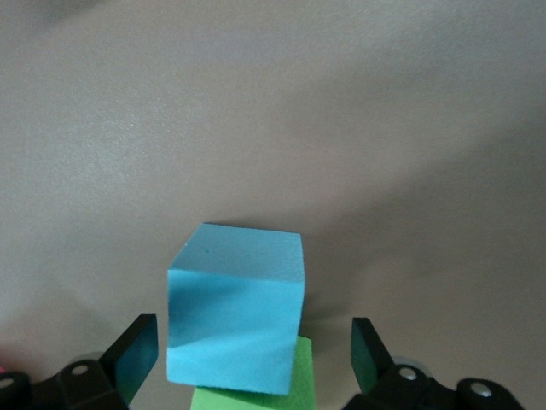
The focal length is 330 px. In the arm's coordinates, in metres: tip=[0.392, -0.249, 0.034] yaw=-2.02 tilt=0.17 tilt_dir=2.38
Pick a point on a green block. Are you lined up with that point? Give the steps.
Green block: at (256, 397)
Going straight down, the gripper lands at: (254, 333)
Gap right in the picture ≈ 0.001 m
Gap up in the picture ≈ -0.026 m
Picture right, in the arm's axes = (cos(yaw), sin(yaw)) = (cos(-2.02), sin(-2.02)) = (-0.434, -0.901)
Picture up, in the arm's axes = (-sin(yaw), cos(yaw)) = (0.901, -0.434)
Move = gap right · picture right + gap up · picture up = 0.001 · (-0.434, -0.901) + (-0.026) · (0.901, -0.434) = (-0.024, 0.010) m
Goal = tip + move = (0.392, -0.249) + (-0.024, 0.010) = (0.368, -0.239) m
Distance to move = √((-0.024)² + 0.010²) = 0.026 m
Lined up (within 0.02 m)? 0.026 ≥ 0.02, so no
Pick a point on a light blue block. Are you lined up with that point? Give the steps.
Light blue block: at (236, 307)
Going straight down, the gripper lands at: (254, 333)
Gap right in the picture ≈ -0.005 m
Gap up in the picture ≈ 0.026 m
Picture right, in the arm's axes = (cos(yaw), sin(yaw)) = (cos(-2.02), sin(-2.02)) = (-0.434, -0.901)
Picture up, in the arm's axes = (-sin(yaw), cos(yaw)) = (0.901, -0.434)
Move = gap right · picture right + gap up · picture up = -0.005 · (-0.434, -0.901) + 0.026 · (0.901, -0.434) = (0.026, -0.007) m
Goal = tip + move = (0.392, -0.249) + (0.026, -0.007) = (0.418, -0.256) m
Distance to move = √(0.026² + (-0.007)²) = 0.027 m
Lined up (within 0.02 m)? 0.027 ≥ 0.02, so no
